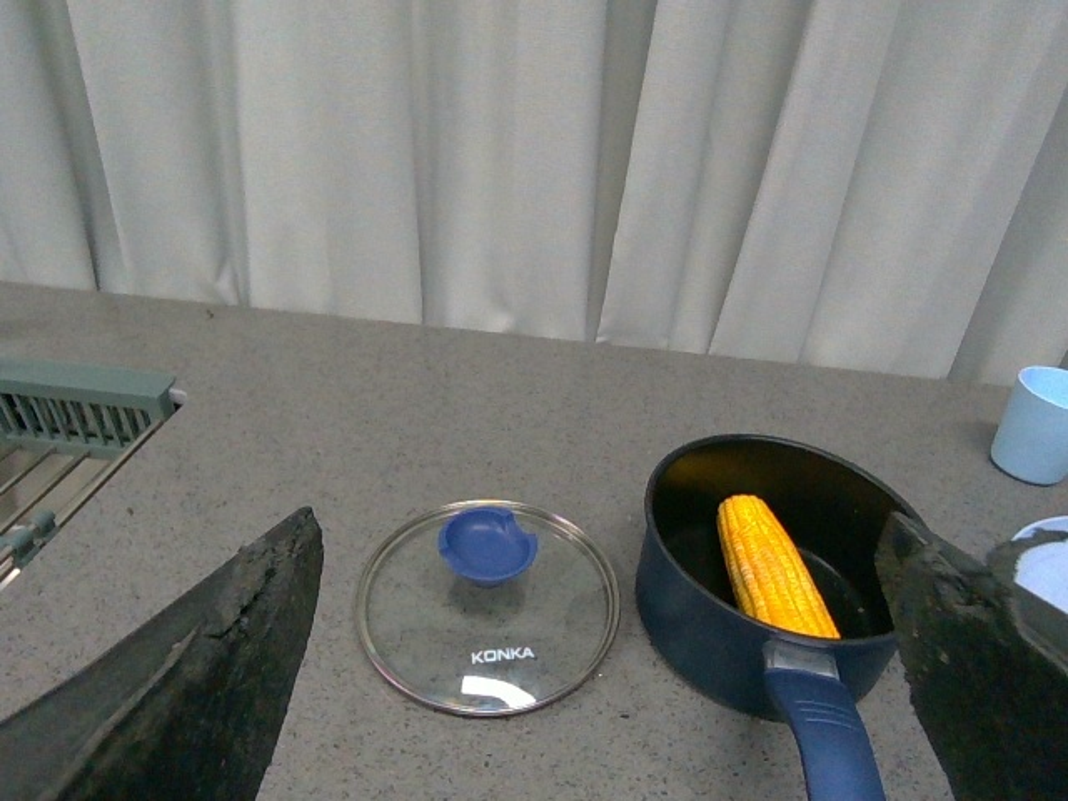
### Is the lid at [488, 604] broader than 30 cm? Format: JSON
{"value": false}

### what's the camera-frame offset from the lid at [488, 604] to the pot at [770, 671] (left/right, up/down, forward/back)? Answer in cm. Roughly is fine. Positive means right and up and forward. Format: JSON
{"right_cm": 14, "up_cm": 0, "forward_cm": -11}

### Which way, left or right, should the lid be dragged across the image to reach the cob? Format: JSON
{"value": "right"}

